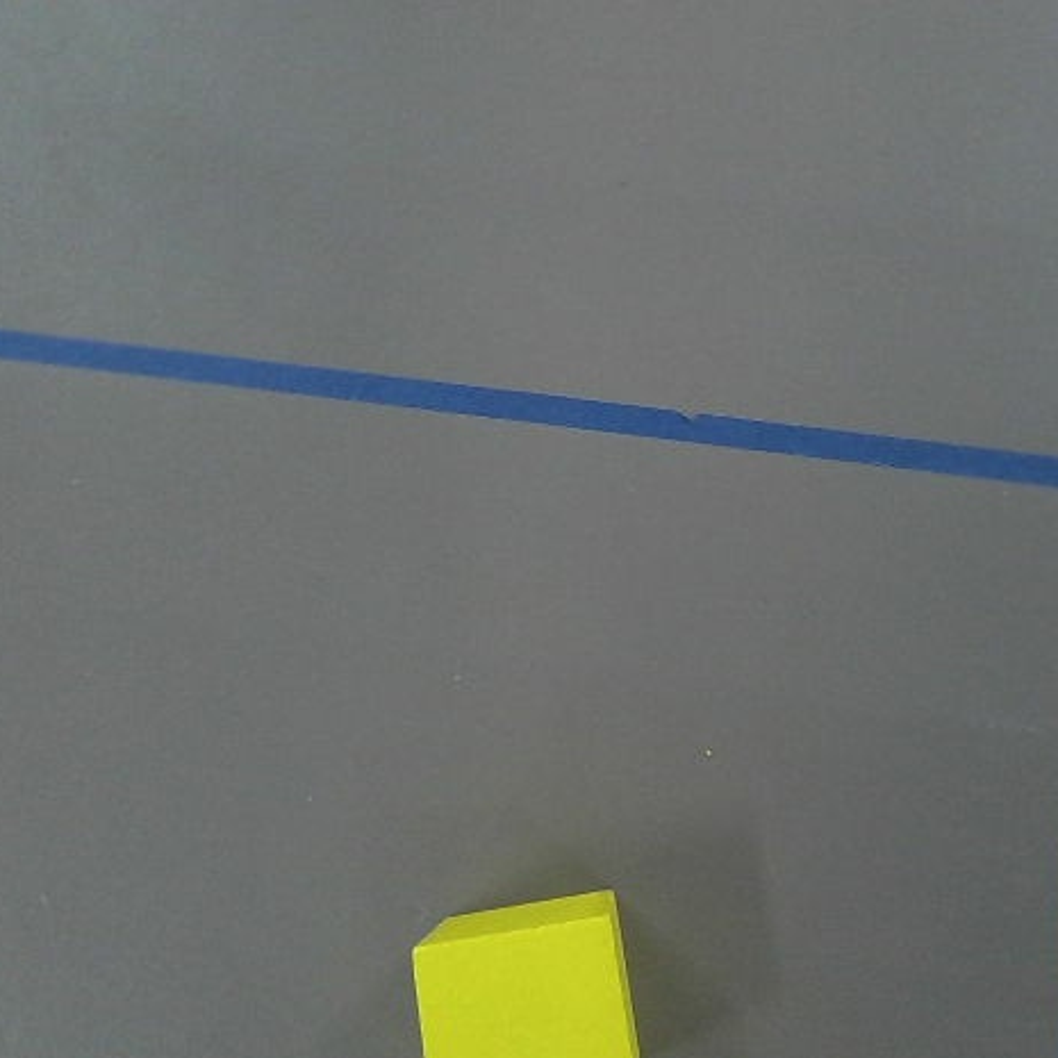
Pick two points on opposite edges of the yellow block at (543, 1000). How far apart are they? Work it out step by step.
Physical span ≈ 5.1 cm
Opposite edges: (422, 1015), (627, 990)
Apparent span = √((627 − 422)² + (1015 − 990)²) = 207 px
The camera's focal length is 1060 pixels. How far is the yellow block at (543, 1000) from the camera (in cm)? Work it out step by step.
Distance from the camera = focal length × physical span ÷ apparent span = 1060 × 5.1 ÷ 207 = 26.1 cm
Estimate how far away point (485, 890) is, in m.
0.316
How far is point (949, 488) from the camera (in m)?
0.337
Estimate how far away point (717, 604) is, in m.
0.331
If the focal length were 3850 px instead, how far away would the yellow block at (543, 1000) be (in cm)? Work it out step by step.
Distance from the camera = focal length × physical span ÷ apparent span = 3850 × 5.1 ÷ 207 = 94.9 cm
